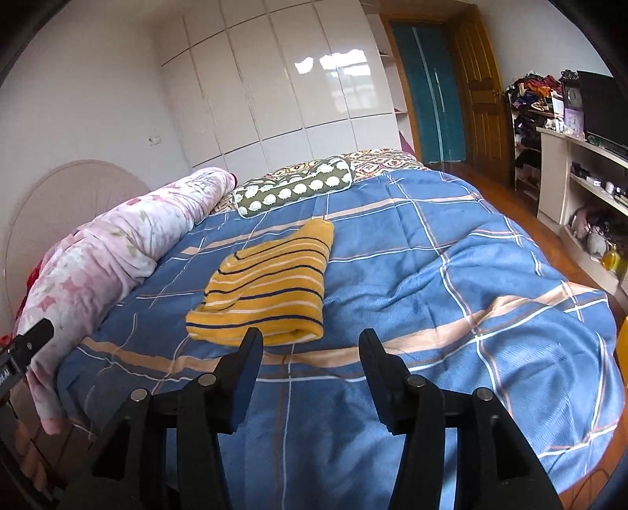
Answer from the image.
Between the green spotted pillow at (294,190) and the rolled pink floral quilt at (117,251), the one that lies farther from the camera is the green spotted pillow.
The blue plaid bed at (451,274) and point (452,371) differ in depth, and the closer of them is point (452,371).
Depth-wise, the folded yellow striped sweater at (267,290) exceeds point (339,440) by 13.9 cm.
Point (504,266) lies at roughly 28.2 cm from the camera.
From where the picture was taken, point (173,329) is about 38.7 cm away.
